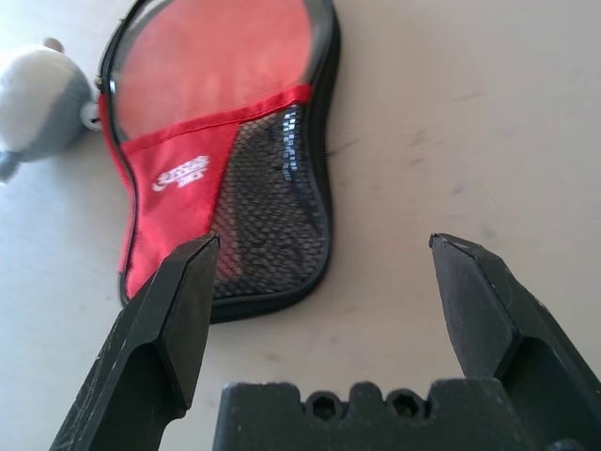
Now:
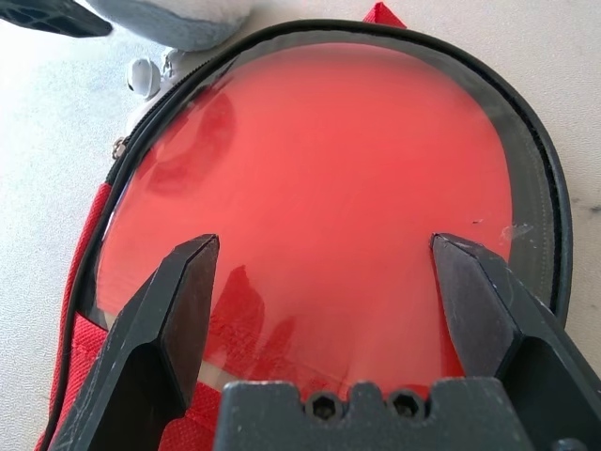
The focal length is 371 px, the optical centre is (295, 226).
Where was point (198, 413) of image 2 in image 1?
hidden
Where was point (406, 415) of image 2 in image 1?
on the gripper
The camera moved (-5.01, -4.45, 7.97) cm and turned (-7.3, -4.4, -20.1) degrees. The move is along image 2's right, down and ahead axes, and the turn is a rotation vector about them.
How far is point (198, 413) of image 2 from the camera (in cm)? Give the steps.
In image 1: hidden, so can't triangulate
Estimated depth ≈ 11.1 cm
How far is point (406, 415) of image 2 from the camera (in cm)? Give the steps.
In image 1: it moves with the camera, so can't triangulate
Estimated depth ≈ 6.1 cm
